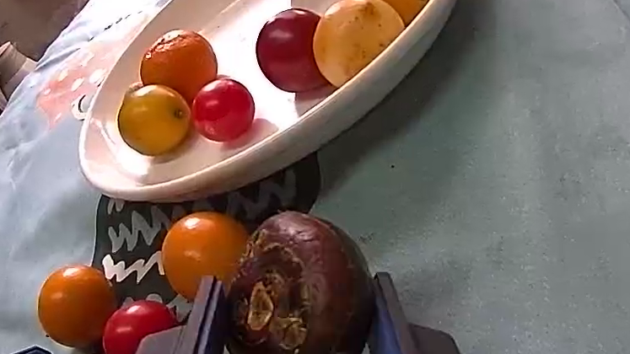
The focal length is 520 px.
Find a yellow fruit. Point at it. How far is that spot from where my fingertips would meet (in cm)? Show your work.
Where the fingertips would meet: pixel (303, 302), depth ~ 12.9 cm
Yellow fruit: pixel (355, 29), depth ~ 19.4 cm
Ahead = object depth - fingertip depth = 19.4 - 12.9 = 6.5 cm
Right of the fingertips ~ 2.0 cm
Down from the fingertips ~ -8.6 cm
Distance = sqrt(ahead**2 + right**2 + down**2) = sqrt(6.5**2 + 2.0**2 + (-8.6)**2) = 11.0 cm
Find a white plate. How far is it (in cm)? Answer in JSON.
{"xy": [228, 2], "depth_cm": 37.7}
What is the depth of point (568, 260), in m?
0.125
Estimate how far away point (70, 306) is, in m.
0.206
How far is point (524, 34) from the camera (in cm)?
19.0
